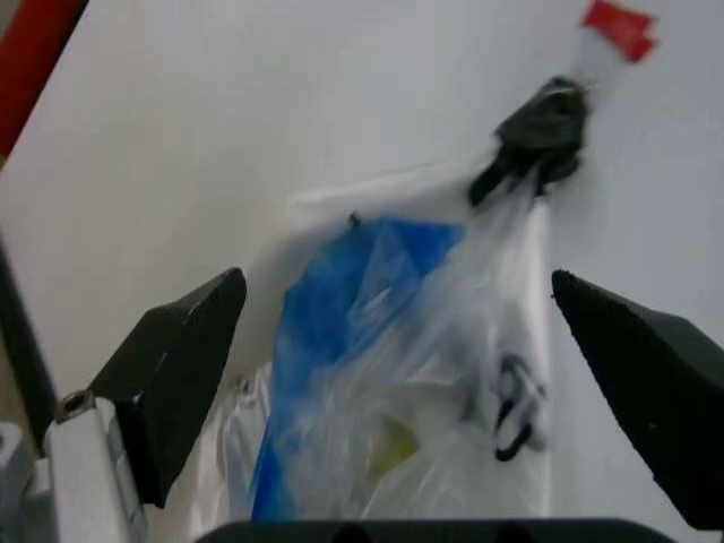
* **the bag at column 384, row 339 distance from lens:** 30.1 cm
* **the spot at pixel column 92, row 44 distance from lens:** 63.4 cm
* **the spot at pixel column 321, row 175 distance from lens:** 40.3 cm
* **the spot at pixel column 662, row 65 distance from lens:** 29.5 cm
